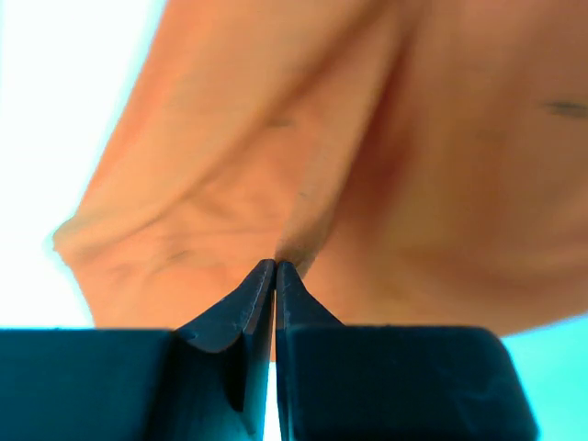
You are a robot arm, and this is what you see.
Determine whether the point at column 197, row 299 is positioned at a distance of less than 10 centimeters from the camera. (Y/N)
N.
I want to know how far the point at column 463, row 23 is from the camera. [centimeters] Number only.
13.3
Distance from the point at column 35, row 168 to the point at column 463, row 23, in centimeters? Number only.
31.7
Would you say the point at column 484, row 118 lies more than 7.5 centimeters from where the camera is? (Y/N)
Y.
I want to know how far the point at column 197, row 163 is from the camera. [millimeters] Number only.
203
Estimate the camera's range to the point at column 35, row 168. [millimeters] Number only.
290
